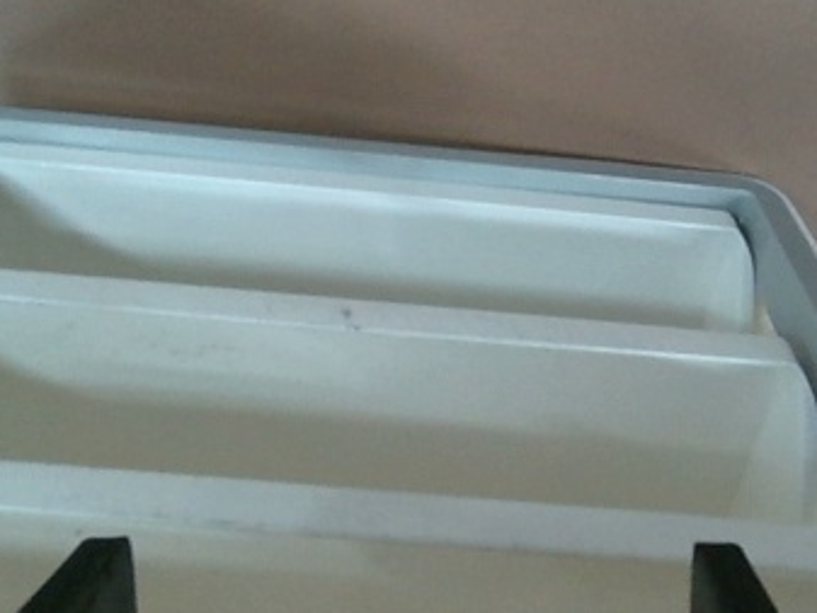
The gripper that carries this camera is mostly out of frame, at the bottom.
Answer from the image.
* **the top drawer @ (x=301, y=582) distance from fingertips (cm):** 4
